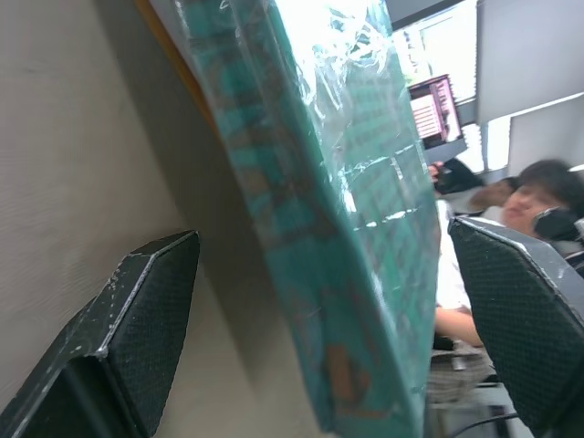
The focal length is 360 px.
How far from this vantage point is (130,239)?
0.092 meters

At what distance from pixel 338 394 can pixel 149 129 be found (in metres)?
0.090

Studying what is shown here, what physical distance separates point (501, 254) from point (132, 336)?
76mm

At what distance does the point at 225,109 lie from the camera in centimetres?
8.7

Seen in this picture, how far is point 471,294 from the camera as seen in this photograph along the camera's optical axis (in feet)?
0.296

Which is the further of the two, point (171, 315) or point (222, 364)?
point (222, 364)

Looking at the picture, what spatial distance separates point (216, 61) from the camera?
8.4 cm

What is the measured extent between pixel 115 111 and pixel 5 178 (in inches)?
1.39

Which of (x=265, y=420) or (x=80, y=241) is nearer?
(x=80, y=241)

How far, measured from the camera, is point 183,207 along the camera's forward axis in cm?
11.0

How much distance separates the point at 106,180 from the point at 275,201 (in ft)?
0.143

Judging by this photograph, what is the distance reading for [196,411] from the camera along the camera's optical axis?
0.303 feet

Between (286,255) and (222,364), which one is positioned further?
(222,364)

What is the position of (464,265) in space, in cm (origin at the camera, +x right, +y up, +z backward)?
(4.5, -1.2, -9.3)

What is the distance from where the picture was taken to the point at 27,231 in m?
0.071

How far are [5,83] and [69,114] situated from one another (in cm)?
1.4

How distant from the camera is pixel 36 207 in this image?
0.243 feet

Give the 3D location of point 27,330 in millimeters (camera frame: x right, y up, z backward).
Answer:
(-50, -21, -67)

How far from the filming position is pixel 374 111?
131 mm

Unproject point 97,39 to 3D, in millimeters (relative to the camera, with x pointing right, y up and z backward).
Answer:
(-54, 50, -98)

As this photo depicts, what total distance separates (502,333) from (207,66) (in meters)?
0.091
